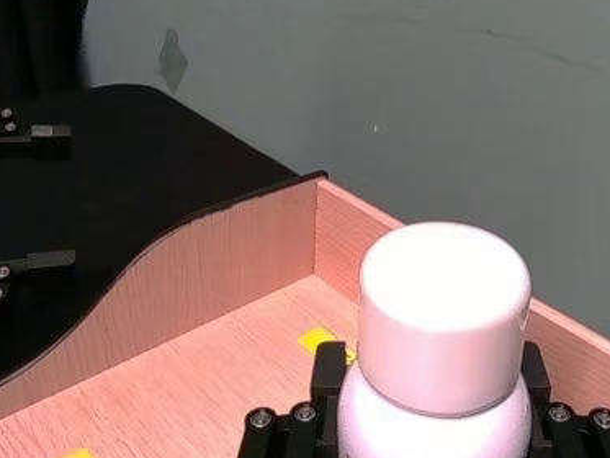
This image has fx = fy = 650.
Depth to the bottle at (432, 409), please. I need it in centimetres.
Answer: 11.9 centimetres, roughly.
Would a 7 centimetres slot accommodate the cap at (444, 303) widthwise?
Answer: yep
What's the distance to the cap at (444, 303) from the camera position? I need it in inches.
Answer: It's roughly 4.6 inches from the lens.
